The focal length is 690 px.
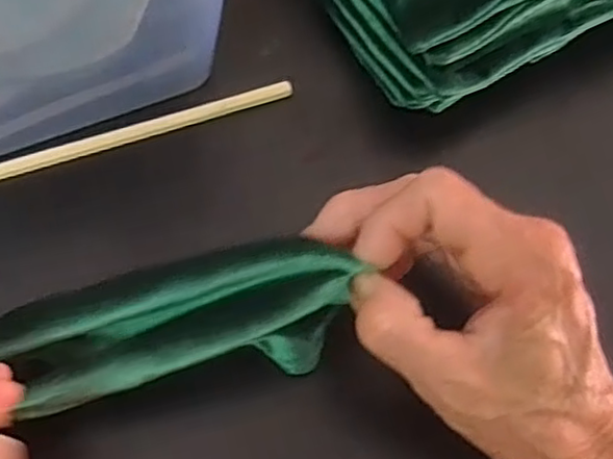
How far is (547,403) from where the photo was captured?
0.232m

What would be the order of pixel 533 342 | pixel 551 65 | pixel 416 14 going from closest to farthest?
pixel 533 342 < pixel 416 14 < pixel 551 65

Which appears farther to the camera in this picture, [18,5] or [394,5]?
[394,5]

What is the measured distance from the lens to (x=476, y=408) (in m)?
0.233

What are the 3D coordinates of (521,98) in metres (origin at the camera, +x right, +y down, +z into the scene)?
(0.111, -0.068, 0.377)

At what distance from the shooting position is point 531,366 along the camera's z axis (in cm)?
23.1

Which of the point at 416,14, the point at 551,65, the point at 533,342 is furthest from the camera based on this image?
the point at 551,65

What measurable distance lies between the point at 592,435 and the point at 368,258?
0.093m

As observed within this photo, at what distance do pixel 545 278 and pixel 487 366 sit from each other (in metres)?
0.034

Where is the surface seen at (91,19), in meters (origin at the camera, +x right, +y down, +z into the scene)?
(-0.086, -0.084, 0.271)

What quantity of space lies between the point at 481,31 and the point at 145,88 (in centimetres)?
15.9

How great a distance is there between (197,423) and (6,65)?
19.7 centimetres

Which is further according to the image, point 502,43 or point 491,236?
point 502,43

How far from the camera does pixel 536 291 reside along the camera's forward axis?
229 millimetres

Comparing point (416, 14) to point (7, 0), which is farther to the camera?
point (416, 14)

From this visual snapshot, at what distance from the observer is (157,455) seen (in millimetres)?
339

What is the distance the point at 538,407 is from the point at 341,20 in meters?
0.218

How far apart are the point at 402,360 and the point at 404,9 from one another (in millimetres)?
173

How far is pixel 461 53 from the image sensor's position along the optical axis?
1.065 ft

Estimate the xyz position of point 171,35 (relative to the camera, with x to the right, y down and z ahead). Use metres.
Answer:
(-0.063, -0.089, 0.317)

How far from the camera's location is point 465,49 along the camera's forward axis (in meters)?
0.324

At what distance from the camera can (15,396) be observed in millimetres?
220

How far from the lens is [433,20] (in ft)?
1.048
